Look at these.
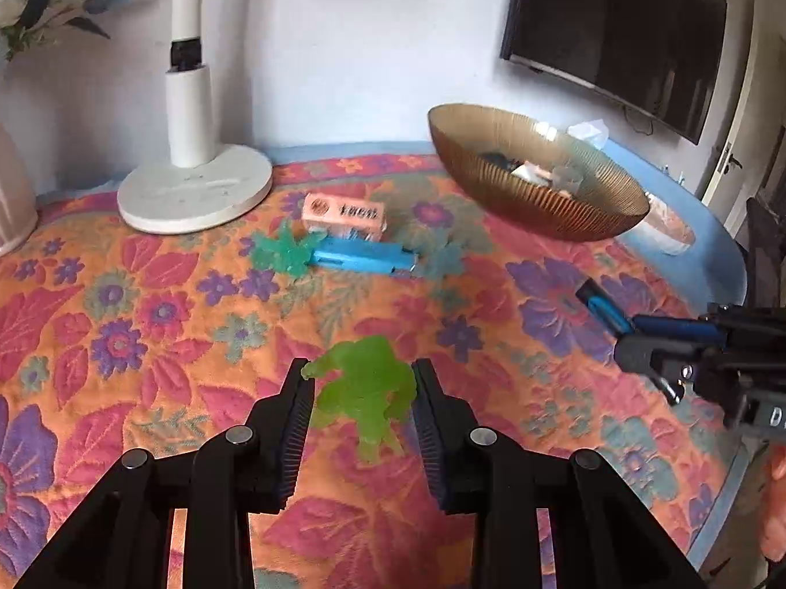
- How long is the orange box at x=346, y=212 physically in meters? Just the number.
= 0.059
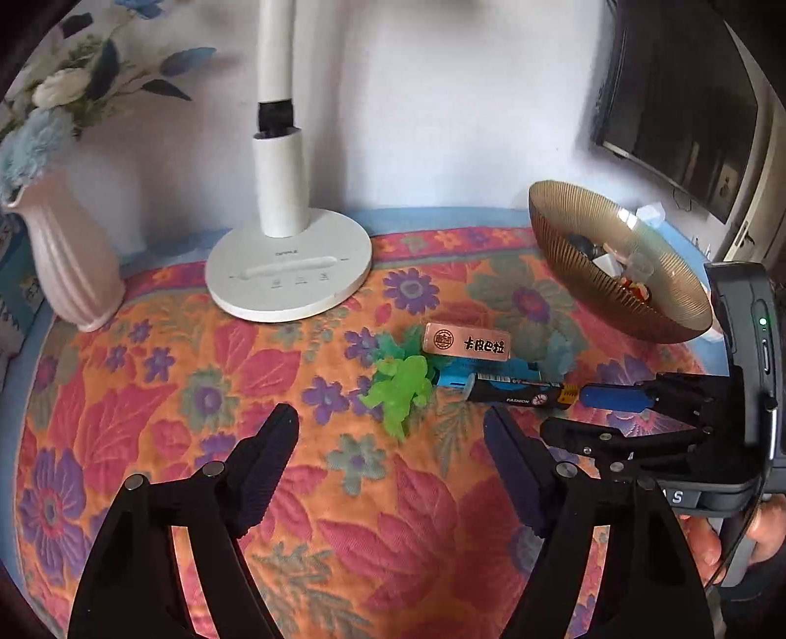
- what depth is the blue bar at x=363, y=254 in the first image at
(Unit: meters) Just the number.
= 0.250
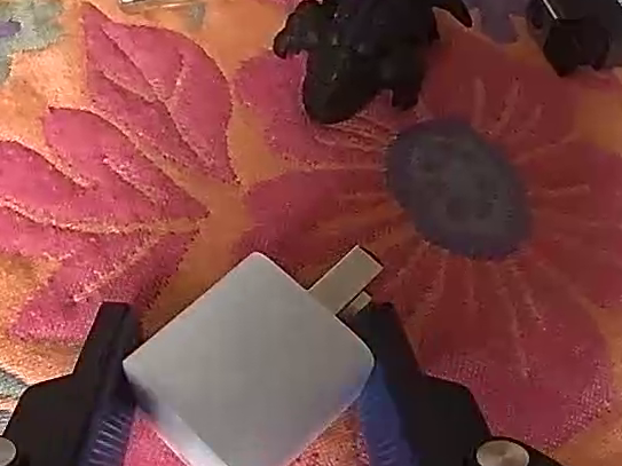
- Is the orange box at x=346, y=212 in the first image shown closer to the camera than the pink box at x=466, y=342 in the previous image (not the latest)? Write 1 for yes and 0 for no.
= 0
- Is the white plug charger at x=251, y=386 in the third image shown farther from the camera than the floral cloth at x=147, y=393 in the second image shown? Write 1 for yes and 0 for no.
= 0
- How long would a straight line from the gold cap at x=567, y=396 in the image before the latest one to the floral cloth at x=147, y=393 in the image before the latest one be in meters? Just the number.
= 0.296
